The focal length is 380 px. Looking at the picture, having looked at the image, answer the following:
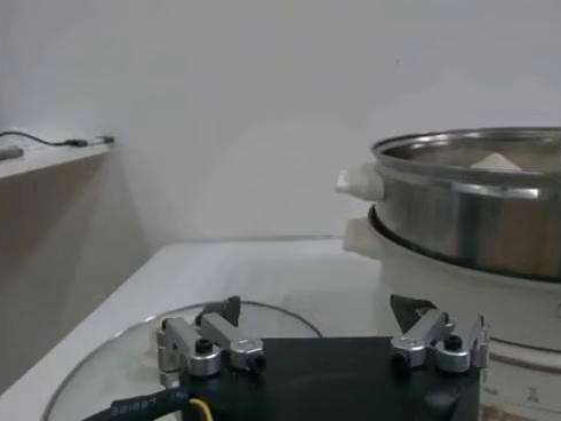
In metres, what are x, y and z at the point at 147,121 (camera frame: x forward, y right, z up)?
(0.726, -0.251, 0.168)

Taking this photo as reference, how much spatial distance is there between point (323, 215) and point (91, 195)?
0.47 m

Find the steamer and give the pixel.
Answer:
(522, 211)

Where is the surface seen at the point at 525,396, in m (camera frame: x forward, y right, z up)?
(0.267, 0.182, -0.138)

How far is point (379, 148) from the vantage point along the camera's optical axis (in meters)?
0.40

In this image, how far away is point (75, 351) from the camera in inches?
17.82

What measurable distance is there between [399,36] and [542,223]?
19.86 inches

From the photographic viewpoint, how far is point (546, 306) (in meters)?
0.25

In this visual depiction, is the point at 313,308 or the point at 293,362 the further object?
the point at 313,308

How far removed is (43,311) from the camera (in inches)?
34.37

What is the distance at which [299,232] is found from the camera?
75.3cm

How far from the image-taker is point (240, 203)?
0.75m

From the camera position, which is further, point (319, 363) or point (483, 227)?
point (483, 227)

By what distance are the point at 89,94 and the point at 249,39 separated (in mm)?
323

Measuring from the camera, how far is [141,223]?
785mm

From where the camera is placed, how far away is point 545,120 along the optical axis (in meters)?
0.64

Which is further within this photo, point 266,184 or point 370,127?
point 266,184

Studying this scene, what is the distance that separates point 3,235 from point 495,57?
1.03m
